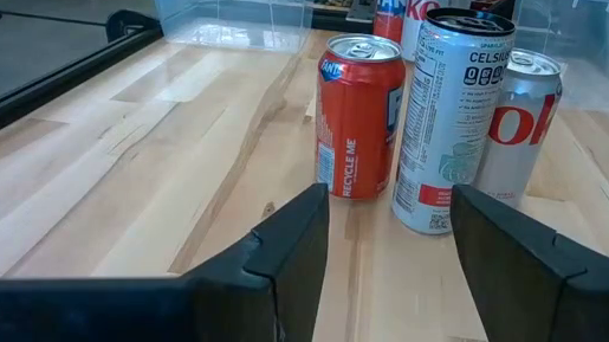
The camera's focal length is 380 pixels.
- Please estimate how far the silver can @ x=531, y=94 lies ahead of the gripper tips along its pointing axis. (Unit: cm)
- 15.8 cm more.
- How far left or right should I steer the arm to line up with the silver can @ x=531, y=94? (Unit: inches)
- I'd say 4.3 in right.
